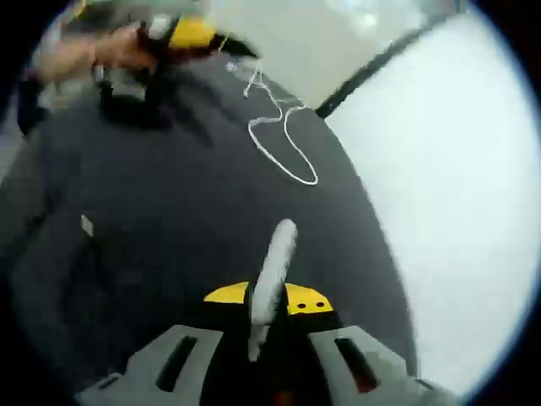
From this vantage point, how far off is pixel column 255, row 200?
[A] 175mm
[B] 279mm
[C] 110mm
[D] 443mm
A

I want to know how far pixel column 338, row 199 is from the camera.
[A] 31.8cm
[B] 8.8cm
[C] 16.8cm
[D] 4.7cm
A

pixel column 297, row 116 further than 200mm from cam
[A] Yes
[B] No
A

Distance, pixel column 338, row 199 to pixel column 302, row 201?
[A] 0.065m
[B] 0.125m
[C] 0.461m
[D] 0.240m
B

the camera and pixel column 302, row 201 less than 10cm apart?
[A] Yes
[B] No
B

